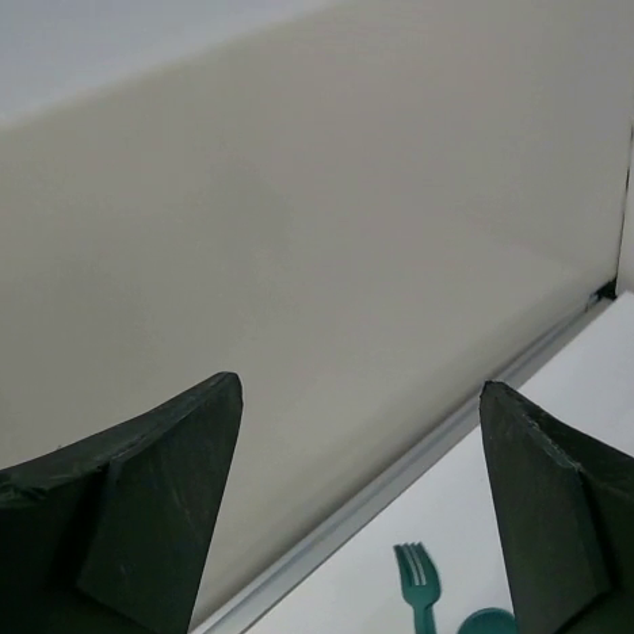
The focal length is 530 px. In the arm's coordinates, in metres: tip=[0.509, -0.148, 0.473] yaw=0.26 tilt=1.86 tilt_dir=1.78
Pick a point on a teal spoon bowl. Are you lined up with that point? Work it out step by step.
Teal spoon bowl: pixel (489, 629)
Spot straight below the gripper: below the picture
Gap right in the picture ≈ 0.033 m
Gap up in the picture ≈ 0.046 m
Picture right, in the arm's axes = (cos(yaw), sin(yaw)) = (cos(0.26), sin(0.26)) = (0.966, 0.257)
Picture up, in the arm's axes = (-sin(yaw), cos(yaw)) = (-0.257, 0.966)
Move = gap right * picture right + gap up * picture up = 0.033 * (0.966, 0.257) + 0.046 * (-0.257, 0.966) = (0.020, 0.053) m
Target = tip + move = (0.509, -0.148) + (0.020, 0.053) = (0.529, -0.095) m
Distance to move = sqrt(0.020^2 + 0.053^2) = 0.057 m
Lined up (within 0.02 m)? 0.057 >= 0.02, so no
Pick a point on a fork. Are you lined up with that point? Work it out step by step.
Fork: pixel (420, 579)
Spot straight below the gripper: below the picture
Gap right in the picture ≈ -0.006 m
Gap up in the picture ≈ 0.085 m
Picture right, in the arm's axes = (cos(yaw), sin(yaw)) = (cos(0.26), sin(0.26)) = (0.966, 0.257)
Picture up, in the arm's axes = (-sin(yaw), cos(yaw)) = (-0.257, 0.966)
Move = gap right * picture right + gap up * picture up = -0.006 * (0.966, 0.257) + 0.085 * (-0.257, 0.966) = (-0.028, 0.081) m
Target = tip + move = (0.509, -0.148) + (-0.028, 0.081) = (0.481, -0.067) m
Distance to move = sqrt((-0.028)^2 + 0.081^2) = 0.086 m
Lined up (within 0.02 m)? 0.086 >= 0.02, so no
